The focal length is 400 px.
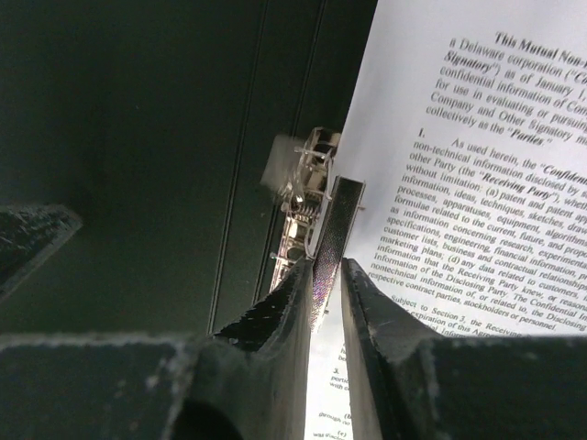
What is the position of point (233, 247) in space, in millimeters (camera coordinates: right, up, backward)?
(-27, -13, -182)

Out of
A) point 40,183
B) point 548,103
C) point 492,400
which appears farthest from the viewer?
point 40,183

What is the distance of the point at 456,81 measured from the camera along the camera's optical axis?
12.8 cm

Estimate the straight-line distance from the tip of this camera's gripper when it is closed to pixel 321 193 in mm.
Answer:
29

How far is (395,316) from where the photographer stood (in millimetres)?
87

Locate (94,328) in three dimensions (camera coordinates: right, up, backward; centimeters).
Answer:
(-11.1, -6.1, -22.9)

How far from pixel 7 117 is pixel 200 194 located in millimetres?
95

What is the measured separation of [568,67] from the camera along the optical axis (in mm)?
118

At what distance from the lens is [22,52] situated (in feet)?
0.562

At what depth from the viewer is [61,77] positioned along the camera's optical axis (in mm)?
171

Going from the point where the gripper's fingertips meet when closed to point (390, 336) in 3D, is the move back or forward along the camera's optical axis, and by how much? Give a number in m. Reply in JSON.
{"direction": "back", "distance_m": 0.074}

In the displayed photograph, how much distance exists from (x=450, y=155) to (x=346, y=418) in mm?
147

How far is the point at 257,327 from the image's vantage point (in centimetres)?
8.3

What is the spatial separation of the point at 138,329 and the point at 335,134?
153 millimetres

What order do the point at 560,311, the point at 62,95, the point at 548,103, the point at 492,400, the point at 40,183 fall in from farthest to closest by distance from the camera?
the point at 40,183 > the point at 62,95 > the point at 560,311 > the point at 548,103 > the point at 492,400

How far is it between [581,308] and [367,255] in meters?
0.088

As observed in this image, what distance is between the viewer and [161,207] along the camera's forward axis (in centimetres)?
18.4

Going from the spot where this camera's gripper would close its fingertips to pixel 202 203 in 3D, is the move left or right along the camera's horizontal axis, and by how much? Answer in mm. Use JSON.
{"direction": "left", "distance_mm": 52}

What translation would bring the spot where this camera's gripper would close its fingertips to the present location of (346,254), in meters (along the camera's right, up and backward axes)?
(0.010, 0.003, -0.017)

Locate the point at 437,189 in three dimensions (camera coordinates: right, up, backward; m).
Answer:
(0.055, 0.012, -0.145)

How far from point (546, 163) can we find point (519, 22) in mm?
48

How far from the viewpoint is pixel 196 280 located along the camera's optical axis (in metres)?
0.196

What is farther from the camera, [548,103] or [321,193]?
[321,193]

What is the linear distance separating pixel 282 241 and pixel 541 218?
10.3cm

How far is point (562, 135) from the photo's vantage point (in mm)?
126

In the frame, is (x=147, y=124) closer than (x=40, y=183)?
Yes

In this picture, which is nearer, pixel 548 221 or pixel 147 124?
pixel 548 221
